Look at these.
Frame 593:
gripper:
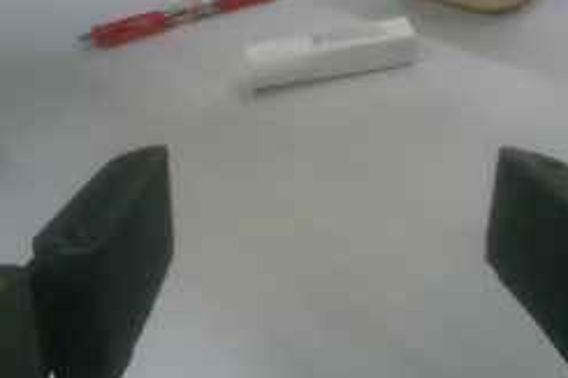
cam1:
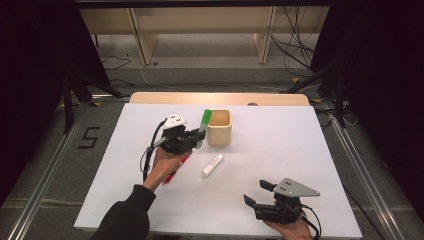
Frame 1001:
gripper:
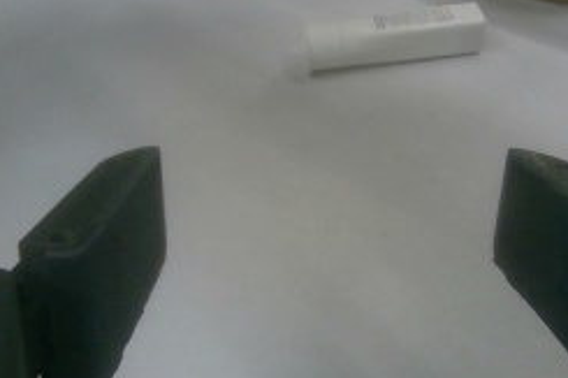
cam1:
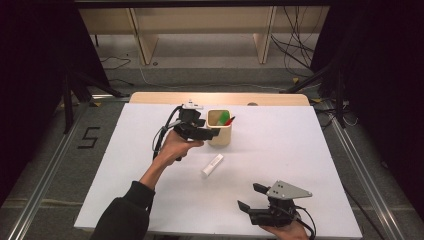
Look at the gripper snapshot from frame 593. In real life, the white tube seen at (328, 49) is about 3 in long.
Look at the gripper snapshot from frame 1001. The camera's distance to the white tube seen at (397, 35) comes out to 10 in.
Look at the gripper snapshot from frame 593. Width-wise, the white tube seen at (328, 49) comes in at 1 in.
